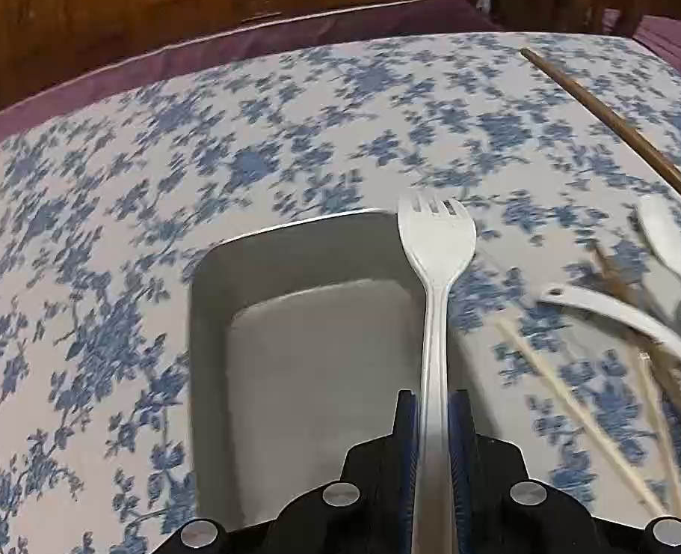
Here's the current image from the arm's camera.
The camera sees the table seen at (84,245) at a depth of 35.7cm.
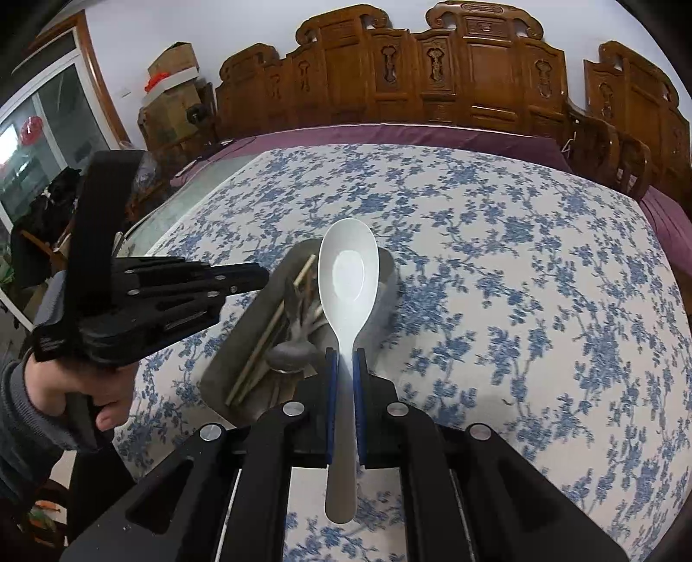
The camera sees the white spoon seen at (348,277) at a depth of 14.0cm.
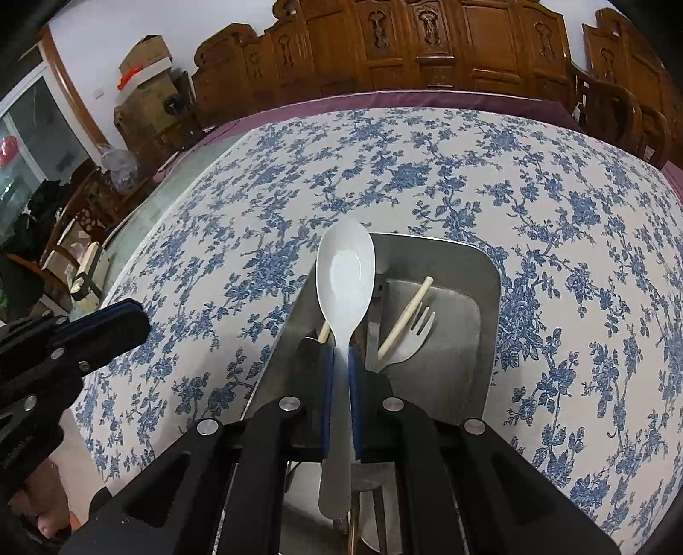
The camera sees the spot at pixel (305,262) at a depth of 26.0cm.
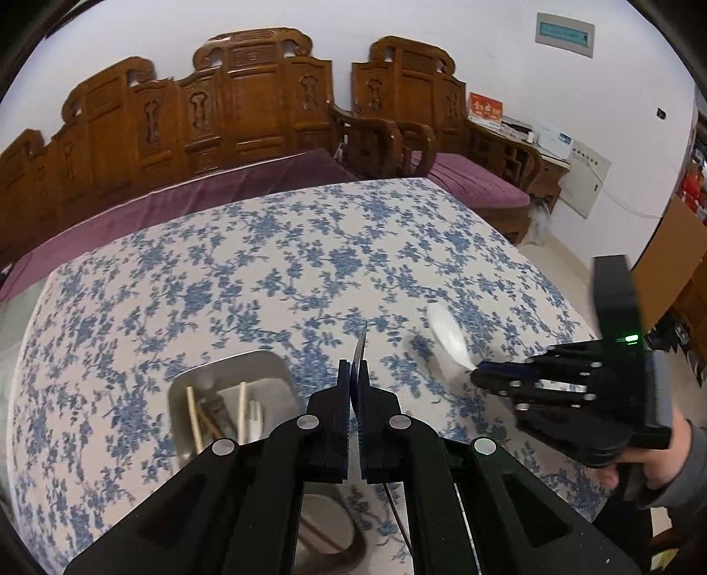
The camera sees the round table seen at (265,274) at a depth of 38.7cm.
